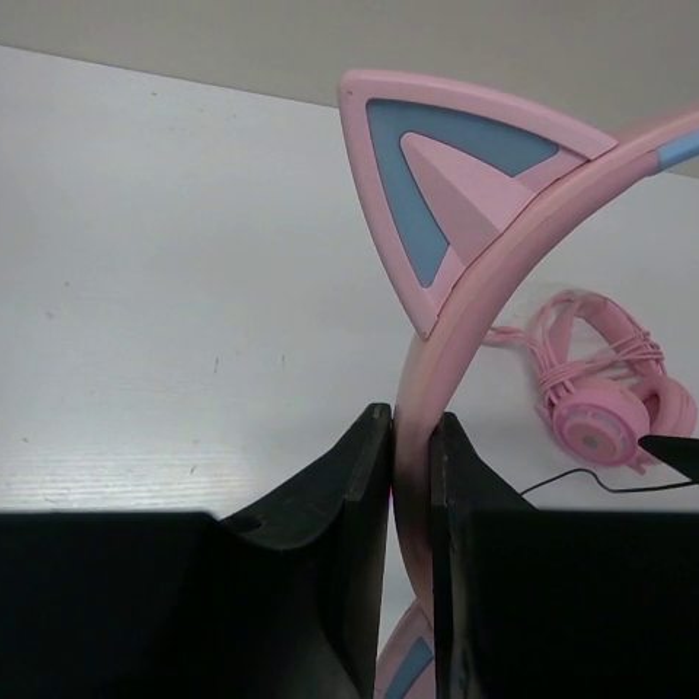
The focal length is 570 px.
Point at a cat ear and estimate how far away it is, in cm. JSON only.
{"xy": [452, 159], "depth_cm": 10.9}
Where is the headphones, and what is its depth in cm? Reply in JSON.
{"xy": [597, 414], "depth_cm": 58.7}
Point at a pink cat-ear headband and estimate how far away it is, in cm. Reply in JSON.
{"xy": [474, 178], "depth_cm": 11.0}
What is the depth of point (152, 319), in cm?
55.5
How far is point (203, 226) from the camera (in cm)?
59.5
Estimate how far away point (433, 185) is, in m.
0.110
